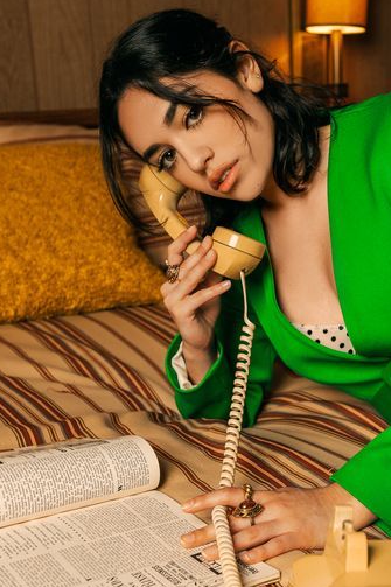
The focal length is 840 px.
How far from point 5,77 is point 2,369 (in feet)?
4.14

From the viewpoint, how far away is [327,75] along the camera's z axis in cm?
301

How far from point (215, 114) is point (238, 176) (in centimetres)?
9

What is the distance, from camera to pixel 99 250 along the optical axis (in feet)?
6.09

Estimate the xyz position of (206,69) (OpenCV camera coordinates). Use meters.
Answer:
(0.02, -0.32, 1.21)

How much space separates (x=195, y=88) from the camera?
46.5 inches

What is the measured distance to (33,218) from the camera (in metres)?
1.83

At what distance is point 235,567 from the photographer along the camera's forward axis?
2.72 ft

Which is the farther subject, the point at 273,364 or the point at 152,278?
the point at 152,278

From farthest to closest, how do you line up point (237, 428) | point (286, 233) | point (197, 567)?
1. point (286, 233)
2. point (237, 428)
3. point (197, 567)

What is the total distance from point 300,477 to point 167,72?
0.58 m

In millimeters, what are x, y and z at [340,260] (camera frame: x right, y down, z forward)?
(213, -48, 1226)

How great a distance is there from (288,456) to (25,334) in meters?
0.77

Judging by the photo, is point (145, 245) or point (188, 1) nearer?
point (145, 245)

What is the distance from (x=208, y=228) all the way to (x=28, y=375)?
1.45ft

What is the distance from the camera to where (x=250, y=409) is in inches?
54.6

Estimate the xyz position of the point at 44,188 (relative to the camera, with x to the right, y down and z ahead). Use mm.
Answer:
(-325, -227, 1884)

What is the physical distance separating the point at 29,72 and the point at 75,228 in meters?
0.94

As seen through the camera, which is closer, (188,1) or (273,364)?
(273,364)

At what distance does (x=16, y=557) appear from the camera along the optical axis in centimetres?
91

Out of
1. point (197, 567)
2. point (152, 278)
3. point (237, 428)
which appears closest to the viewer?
point (197, 567)

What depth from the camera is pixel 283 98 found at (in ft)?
4.35

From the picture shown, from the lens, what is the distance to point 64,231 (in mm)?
1843
